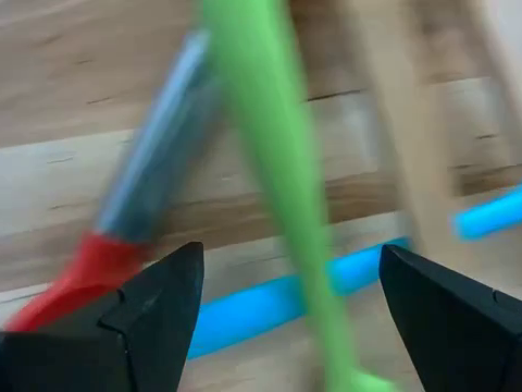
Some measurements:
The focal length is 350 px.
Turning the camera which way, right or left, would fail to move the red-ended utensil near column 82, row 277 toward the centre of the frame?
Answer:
Right
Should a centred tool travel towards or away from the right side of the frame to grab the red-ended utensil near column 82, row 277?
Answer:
Away from
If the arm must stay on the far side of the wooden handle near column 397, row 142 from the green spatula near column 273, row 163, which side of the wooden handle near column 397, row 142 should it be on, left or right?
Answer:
Right
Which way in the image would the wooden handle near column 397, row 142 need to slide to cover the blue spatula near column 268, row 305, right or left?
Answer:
Left
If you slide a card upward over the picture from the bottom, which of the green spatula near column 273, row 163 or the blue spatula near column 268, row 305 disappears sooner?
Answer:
The blue spatula
